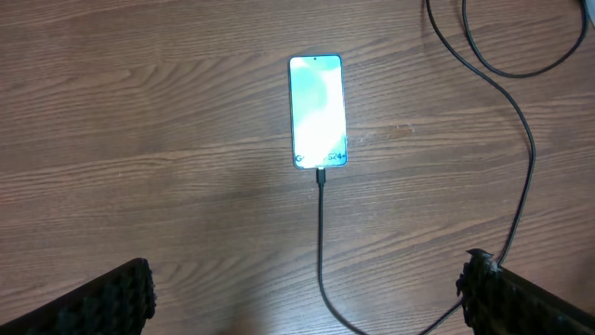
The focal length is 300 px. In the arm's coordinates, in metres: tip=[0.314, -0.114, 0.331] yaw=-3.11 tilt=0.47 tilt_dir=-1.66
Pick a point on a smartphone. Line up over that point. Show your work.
Smartphone: pixel (317, 100)
Where the gripper would land: (283, 194)
Offset right in the picture ≈ 0.046 m
Offset up in the picture ≈ 0.132 m
Picture right, in the arm's axes = (cos(yaw), sin(yaw)) = (cos(-3.11), sin(-3.11)) = (-1.000, -0.032)
Picture up, in the arm's axes = (-sin(yaw), cos(yaw)) = (0.032, -1.000)
Move = offset right × picture right + offset up × picture up = 0.046 × (-1.000, -0.032) + 0.132 × (0.032, -1.000) = (-0.042, -0.133) m
New position = tip + move = (0.314, -0.114) + (-0.042, -0.133) = (0.272, -0.247) m
Distance to move = √((-0.042)² + (-0.133)²) = 0.139 m
Lined up before moving (within 0.02 m)? 0.139 ≥ 0.02, so no
